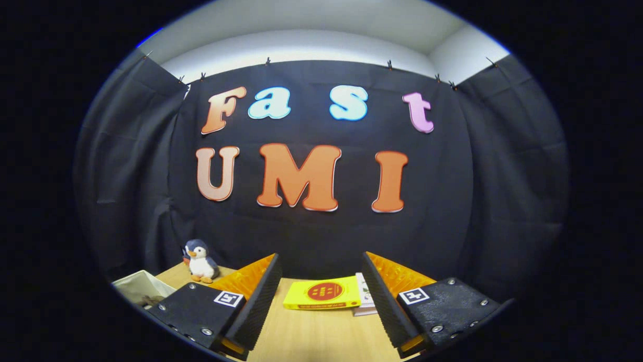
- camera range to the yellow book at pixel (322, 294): 47.3 cm
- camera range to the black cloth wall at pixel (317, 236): 75.5 cm
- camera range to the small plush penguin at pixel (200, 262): 51.7 cm
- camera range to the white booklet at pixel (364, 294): 45.5 cm
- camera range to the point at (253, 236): 77.9 cm
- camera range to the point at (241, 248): 77.7 cm
